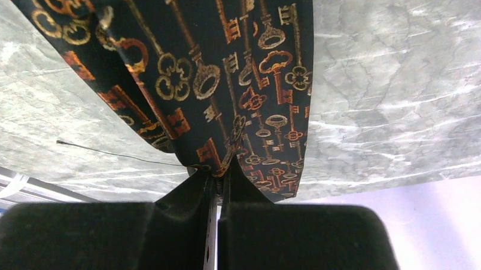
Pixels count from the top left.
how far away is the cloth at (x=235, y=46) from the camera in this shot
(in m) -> ~0.080 metres.
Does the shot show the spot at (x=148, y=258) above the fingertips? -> No.
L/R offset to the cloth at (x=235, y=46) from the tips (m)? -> 0.007 metres right.
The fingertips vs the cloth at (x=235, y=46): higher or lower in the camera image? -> Lower.
